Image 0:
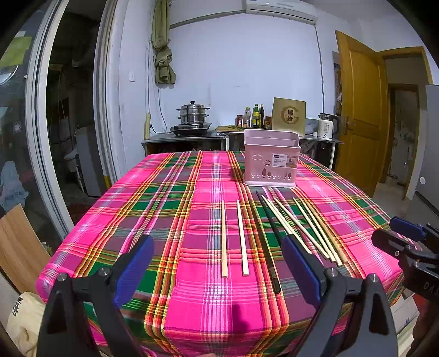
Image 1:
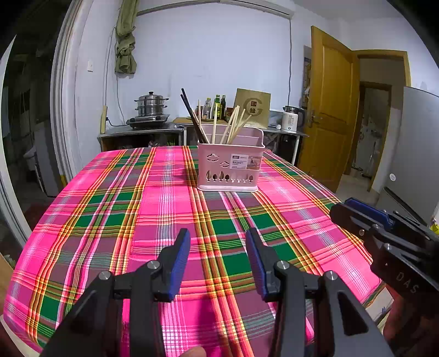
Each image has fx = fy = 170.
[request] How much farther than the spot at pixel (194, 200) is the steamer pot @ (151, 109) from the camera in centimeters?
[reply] About 87.8 centimeters.
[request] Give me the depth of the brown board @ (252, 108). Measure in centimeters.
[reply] About 120.9 centimeters.
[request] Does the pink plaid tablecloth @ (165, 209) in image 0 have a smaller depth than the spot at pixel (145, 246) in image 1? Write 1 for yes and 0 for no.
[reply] 0
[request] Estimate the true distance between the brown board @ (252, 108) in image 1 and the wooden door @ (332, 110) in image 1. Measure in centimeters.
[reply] About 96.2 centimeters.
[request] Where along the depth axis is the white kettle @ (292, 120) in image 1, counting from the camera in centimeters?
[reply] About 127.3 centimeters.
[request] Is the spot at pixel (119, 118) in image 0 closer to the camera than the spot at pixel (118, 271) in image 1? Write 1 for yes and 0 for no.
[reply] 0
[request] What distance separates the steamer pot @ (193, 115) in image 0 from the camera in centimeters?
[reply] About 140.1 centimeters.
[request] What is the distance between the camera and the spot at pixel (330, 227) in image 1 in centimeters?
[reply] About 28.8 centimeters.
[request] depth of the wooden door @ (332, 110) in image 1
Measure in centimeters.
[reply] About 133.1 centimeters.
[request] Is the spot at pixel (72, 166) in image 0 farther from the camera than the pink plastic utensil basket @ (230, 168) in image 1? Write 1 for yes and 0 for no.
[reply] 1
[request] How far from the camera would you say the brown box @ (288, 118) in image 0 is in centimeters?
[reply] About 121.1 centimeters.
